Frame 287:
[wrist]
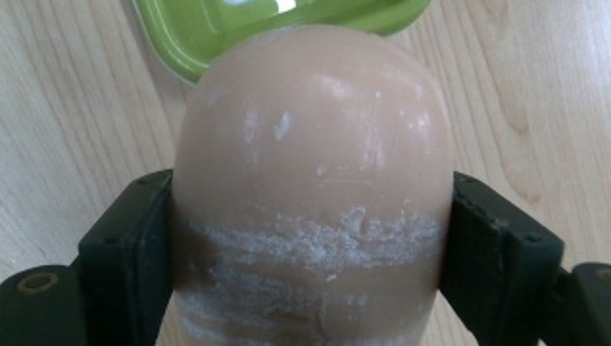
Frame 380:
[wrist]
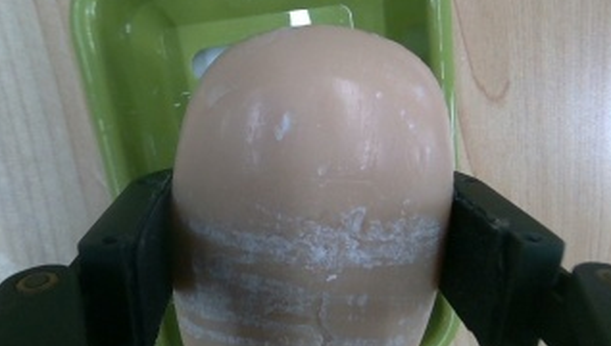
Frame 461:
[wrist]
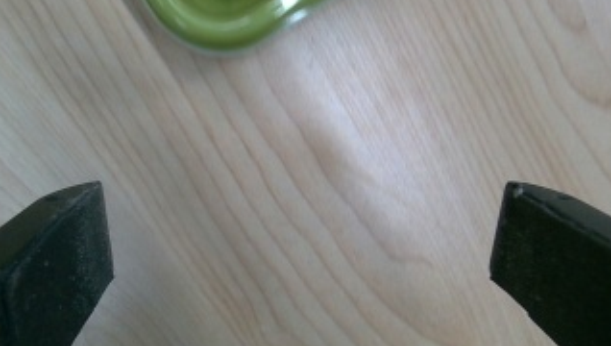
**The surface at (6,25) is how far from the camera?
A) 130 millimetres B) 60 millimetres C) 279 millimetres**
A

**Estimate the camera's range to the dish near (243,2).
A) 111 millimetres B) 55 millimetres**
A

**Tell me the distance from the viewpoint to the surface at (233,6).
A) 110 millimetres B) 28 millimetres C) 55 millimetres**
A

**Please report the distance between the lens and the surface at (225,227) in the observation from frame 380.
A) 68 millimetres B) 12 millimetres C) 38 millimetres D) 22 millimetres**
A

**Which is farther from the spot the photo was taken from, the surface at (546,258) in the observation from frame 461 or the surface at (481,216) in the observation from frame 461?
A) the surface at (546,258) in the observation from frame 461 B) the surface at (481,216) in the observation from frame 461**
B

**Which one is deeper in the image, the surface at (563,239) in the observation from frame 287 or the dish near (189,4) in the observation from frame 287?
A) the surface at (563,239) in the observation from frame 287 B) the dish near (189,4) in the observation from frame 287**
A

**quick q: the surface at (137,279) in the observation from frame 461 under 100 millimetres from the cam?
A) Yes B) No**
B

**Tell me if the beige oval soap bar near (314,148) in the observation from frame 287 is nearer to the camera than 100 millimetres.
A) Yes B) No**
A

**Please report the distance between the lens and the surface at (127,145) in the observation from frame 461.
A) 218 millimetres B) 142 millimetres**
B

